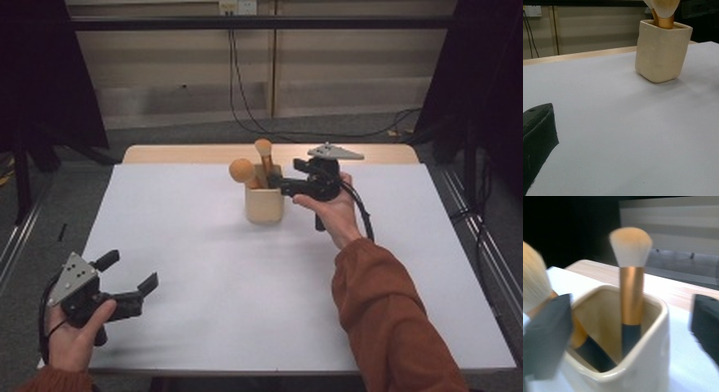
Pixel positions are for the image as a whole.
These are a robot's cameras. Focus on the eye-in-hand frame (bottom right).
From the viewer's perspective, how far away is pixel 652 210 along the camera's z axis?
4.400 ft

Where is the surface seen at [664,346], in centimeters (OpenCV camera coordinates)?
(3.3, 4.1, 13.8)

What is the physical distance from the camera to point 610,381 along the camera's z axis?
10.0 cm

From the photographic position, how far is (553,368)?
0.232 feet

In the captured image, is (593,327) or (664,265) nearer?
(593,327)

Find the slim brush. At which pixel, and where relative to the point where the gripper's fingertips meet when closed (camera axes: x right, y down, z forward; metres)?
(632, 294), offset (0.002, -0.008, 0.024)

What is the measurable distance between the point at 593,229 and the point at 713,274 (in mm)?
1036

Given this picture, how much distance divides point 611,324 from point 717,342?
0.416 ft

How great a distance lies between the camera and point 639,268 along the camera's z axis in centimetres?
13.6

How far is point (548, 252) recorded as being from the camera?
3.345 feet

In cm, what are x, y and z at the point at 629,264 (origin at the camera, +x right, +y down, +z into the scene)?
(0.6, -2.3, 13.5)

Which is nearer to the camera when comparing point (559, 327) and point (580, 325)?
point (559, 327)

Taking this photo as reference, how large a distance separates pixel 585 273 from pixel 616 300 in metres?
0.331

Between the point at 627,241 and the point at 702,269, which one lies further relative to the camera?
the point at 702,269

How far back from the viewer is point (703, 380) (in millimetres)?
193

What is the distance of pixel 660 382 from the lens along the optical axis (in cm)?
15.7

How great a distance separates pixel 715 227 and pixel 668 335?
4.153 ft

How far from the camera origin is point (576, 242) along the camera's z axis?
45.04 inches
